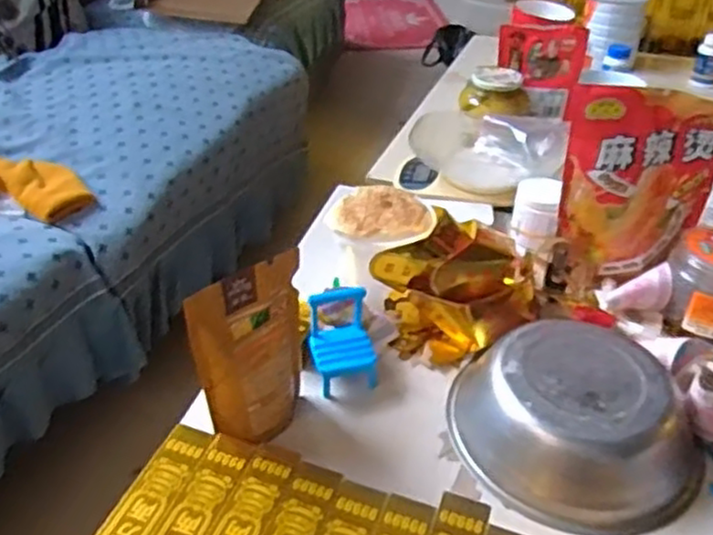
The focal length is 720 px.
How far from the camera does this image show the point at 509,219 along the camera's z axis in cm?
106.3

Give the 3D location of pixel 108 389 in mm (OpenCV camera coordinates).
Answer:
(-451, 220, 1295)

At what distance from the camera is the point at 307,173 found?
2.030 meters

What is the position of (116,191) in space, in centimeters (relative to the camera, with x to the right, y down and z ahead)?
(-46.3, -14.7, 135.2)

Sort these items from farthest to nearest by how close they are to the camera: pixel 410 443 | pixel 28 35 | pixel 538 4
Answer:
pixel 28 35 → pixel 538 4 → pixel 410 443

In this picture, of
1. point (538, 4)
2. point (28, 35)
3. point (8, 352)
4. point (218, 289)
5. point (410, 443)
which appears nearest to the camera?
point (218, 289)

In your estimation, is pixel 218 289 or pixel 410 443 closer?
pixel 218 289

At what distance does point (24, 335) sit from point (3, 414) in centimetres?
12.7

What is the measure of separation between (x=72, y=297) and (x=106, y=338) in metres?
0.098

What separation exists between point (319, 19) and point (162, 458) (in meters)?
1.944

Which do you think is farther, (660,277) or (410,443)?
(660,277)

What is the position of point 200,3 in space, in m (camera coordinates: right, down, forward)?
(-0.461, -0.780, 2.047)

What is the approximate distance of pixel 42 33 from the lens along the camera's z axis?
1.859 meters

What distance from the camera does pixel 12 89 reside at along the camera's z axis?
154.4cm

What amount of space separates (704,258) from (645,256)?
0.261ft

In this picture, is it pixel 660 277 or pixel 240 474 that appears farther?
pixel 660 277

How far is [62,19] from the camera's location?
1.926 metres

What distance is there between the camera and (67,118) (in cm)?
146.2

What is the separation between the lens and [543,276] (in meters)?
0.919

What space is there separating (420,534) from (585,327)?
0.982 feet

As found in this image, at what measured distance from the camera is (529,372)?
726 mm

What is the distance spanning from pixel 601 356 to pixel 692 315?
0.186m

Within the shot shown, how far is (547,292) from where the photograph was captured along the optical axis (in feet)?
3.007
